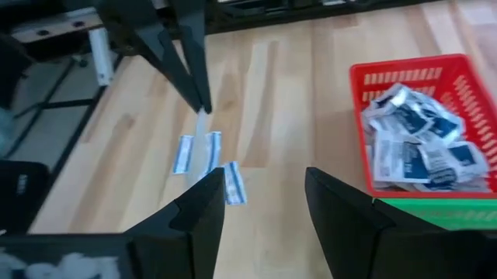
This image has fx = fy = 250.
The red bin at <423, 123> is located 193 mm from the end effector's fingertips.
